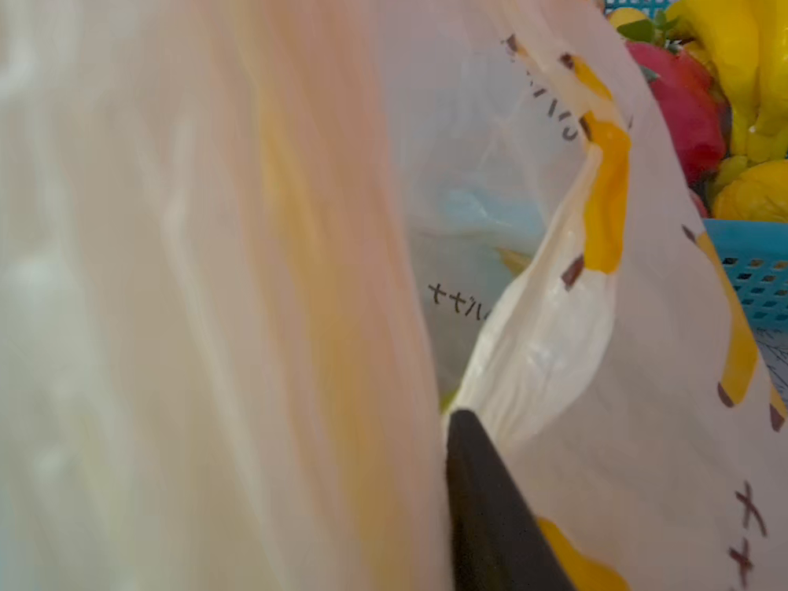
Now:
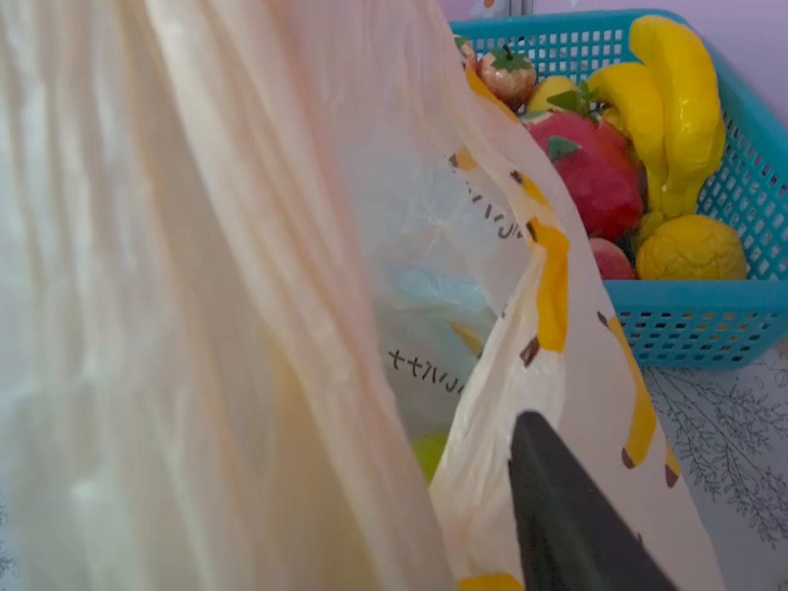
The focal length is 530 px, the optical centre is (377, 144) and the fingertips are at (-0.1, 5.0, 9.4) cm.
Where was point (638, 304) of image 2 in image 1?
[723, 247]
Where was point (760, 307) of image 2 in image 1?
out of view
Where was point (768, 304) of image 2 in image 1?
out of view
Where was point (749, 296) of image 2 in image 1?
out of view
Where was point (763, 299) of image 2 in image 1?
out of view
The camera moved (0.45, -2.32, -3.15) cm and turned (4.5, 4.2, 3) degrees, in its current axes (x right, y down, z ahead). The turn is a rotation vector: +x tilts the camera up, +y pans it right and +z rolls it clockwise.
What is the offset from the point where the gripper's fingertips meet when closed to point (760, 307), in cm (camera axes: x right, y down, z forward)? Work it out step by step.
Same point in image 1: out of view, so can't triangulate
Depth by eye ~ 24.8 cm
Right of the camera ~ 18.0 cm
Down from the camera ~ 7.2 cm
From the fingertips = (right, down, depth) - fingertips = (18.0, 7.2, 24.8) - (-0.1, 5.0, 9.4) = (18.1, 2.2, 15.4) cm
Between the fingers? no
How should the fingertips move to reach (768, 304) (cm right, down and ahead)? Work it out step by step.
Same point in image 1: out of view, so can't triangulate
Depth by eye ~ 24.8 cm
Right of the camera ~ 18.4 cm
Down from the camera ~ 7.0 cm
From the fingertips = (right, down, depth) - fingertips = (18.4, 7.0, 24.8) - (-0.1, 5.0, 9.4) = (18.5, 2.0, 15.4) cm
Between the fingers? no
